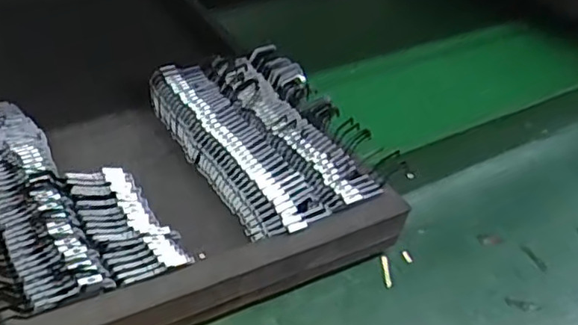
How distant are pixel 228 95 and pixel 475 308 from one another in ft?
0.810

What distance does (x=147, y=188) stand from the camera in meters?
0.457

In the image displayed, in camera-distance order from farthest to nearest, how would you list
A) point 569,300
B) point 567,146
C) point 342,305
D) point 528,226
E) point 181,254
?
1. point 567,146
2. point 528,226
3. point 569,300
4. point 342,305
5. point 181,254

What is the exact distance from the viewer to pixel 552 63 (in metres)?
0.876

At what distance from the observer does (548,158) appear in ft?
1.987

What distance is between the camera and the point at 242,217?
0.446m

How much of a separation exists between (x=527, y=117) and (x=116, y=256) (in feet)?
1.476

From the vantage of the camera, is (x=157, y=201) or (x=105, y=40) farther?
(x=105, y=40)

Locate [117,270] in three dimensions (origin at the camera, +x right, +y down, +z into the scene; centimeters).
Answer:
(-10.4, 6.6, 35.2)

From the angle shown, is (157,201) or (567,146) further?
(567,146)

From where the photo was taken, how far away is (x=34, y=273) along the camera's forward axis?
335 millimetres

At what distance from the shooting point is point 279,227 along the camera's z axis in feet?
1.368

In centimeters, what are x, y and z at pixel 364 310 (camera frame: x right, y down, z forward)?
(4.9, 10.3, 45.1)

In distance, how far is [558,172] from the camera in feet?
1.951

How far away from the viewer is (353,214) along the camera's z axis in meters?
0.445

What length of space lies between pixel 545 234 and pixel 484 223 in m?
0.050

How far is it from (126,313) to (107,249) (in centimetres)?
4.1

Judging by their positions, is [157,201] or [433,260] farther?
[433,260]

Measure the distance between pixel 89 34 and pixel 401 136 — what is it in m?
0.655

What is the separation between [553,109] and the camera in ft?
2.105

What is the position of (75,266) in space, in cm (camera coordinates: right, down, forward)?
(-12.6, 6.2, 34.0)

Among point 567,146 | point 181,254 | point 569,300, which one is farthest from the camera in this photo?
point 567,146

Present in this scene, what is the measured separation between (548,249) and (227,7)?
3.063 ft
